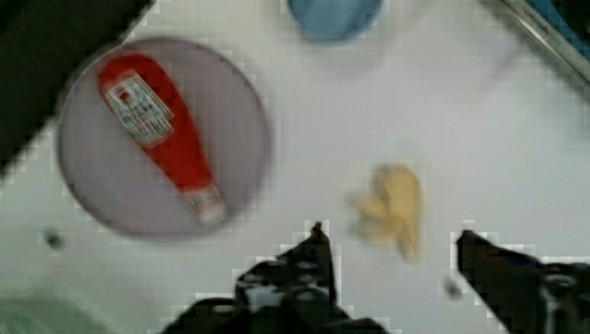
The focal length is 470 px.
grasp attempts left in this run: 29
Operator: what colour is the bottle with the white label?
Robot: The bottle is red.
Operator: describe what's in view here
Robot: A top-down view of a white surface with a red bottle on a greyish plate, a lumpy yellowish item, part of a blue round container at the top, and dark gripper fingers at the bottom.
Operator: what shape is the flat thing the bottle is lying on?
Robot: It is round.
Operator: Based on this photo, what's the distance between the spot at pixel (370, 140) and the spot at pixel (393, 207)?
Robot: 8.5 centimeters
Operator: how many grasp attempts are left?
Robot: There are 29 grasp attempts left.
